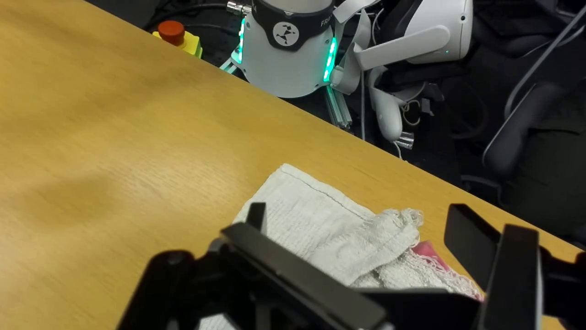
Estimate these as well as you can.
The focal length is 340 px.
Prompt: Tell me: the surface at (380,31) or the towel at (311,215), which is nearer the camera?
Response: the towel at (311,215)

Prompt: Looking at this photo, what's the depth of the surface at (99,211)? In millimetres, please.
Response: about 333 mm

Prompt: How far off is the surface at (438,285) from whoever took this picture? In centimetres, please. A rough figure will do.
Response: about 25 cm

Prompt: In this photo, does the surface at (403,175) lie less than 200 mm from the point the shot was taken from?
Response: nope

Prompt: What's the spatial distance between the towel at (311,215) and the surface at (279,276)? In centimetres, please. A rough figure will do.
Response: about 27 cm

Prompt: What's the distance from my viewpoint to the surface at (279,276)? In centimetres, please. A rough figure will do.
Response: about 9 cm

